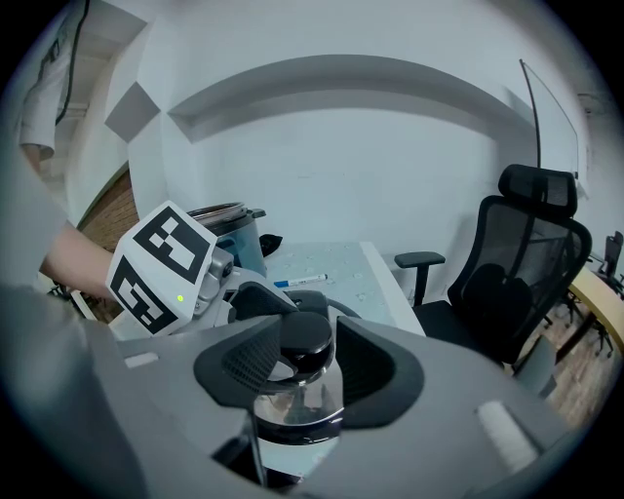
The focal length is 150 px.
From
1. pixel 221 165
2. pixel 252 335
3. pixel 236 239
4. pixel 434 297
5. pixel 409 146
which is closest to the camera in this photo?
pixel 252 335

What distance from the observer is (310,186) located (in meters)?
0.597

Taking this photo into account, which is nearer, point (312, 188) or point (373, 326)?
point (373, 326)

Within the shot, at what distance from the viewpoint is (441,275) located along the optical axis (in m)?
0.695

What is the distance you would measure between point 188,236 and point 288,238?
0.604 metres

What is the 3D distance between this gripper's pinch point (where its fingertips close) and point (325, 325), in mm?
65

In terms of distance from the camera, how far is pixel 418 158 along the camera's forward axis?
19.20 inches

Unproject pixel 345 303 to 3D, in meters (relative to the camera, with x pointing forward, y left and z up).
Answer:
(0.313, -0.079, -0.125)

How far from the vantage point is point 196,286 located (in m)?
0.084

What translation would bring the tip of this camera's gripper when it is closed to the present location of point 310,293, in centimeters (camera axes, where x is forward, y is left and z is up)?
(14.1, -0.7, -2.7)

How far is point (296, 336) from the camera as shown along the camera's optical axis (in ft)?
0.466

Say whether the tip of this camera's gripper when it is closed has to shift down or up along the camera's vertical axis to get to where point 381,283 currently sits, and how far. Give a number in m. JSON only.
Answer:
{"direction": "down", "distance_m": 0.040}

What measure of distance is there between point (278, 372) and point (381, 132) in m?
0.754

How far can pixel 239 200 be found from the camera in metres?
0.650

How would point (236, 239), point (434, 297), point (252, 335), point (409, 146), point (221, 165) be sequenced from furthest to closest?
point (434, 297), point (221, 165), point (409, 146), point (236, 239), point (252, 335)

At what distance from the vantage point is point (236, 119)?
0.496 m

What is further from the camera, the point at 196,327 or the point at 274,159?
the point at 274,159

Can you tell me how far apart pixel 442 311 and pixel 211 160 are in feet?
4.479

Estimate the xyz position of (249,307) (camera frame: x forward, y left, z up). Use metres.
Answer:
(0.173, 0.078, -0.076)

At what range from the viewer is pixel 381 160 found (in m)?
0.518

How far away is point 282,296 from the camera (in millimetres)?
196

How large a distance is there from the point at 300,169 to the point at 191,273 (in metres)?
0.598

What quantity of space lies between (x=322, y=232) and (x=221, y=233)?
1.606 feet

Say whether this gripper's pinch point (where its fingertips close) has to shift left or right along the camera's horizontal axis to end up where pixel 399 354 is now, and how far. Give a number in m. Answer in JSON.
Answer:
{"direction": "right", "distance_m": 0.044}

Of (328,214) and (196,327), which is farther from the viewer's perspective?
(328,214)

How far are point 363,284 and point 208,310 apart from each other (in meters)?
0.344

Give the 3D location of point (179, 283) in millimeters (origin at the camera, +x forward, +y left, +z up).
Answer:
(75, 83, -23)
